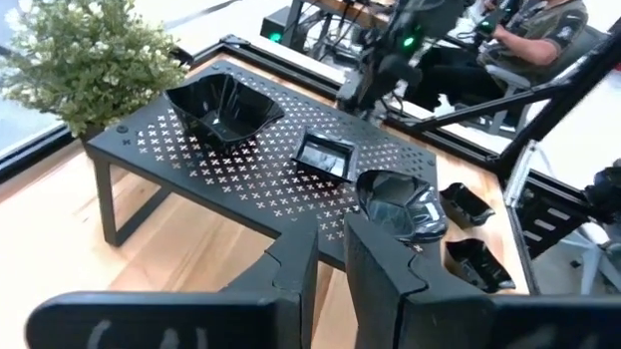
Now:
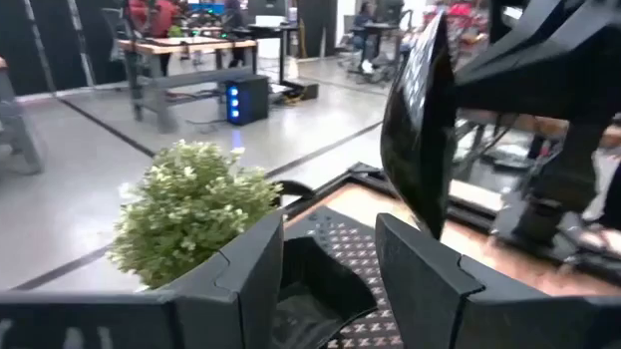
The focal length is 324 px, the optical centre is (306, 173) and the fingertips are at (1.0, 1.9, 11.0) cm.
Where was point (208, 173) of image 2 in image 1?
[115, 12]
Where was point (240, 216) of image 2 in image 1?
[158, 58]
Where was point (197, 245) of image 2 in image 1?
[120, 81]
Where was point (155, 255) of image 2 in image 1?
[70, 90]
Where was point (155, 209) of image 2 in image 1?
[69, 43]
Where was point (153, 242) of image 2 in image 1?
[69, 77]
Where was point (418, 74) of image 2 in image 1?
out of view
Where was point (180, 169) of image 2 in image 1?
[85, 3]
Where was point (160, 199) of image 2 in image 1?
[71, 34]
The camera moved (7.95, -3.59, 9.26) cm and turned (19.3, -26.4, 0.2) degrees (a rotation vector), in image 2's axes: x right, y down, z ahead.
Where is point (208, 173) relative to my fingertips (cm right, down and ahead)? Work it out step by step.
Match in image 1: (115, 12)
Lens distortion: small
With the camera's turn undone = (115, 12) rotated by (-19.3, 26.4, -0.2) degrees = (292, 146)
Disparity in x = 292 − 208 = 84 px
Pixels from centre = 292 − 306 = -14 px
Depth = (focal length × move right − pixels from centre × move ahead) / disparity = (324 × 7.95 − (-14) × 9.26) / 84 = (2575.8 − (-129.64)) / 84 = 2705.44 / 84 = 32.2 cm
Right of the camera = (x − centre x) × depth / focal length = (208 − 306) × 32.2 / 324 = -9.7 cm
Down from the camera = (y − centre y) × depth / focal length = (173 − 173) × 32.2 / 324 = 0.0 cm
Offset = (right, down, depth) − fingertips = (-9.7, 0.0, 32.2) − (1.0, 1.9, 11.0) = (-10.7, -1.9, 21.2) cm
Is that point where the fingertips would close? no
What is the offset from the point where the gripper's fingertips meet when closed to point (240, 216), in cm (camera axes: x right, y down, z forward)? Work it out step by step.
Match in image 1: (158, 58)
Lens distortion: small
With the camera's turn undone = (158, 58) rotated by (-19.3, 26.4, -0.2) degrees = (321, 178)
Disparity in x = 321 − 240 = 81 px
Pixels from centre = 321 − 306 = 15 px
Depth = (focal length × move right − pixels from centre × move ahead) / disparity = (324 × 7.95 − 15 × 9.26) / 81 = (2575.8 − 138.9) / 81 = 2436.9 / 81 = 30.1 cm
Right of the camera = (x − centre x) × depth / focal length = (240 − 306) × 30.1 / 324 = -6.1 cm
Down from the camera = (y − centre y) × depth / focal length = (216 − 173) × 30.1 / 324 = 4.0 cm
Offset = (right, down, depth) − fingertips = (-6.1, 4.0, 30.1) − (1.0, 1.9, 11.0) = (-7.1, 2.1, 19.1) cm
Is that point where the fingertips would close? no
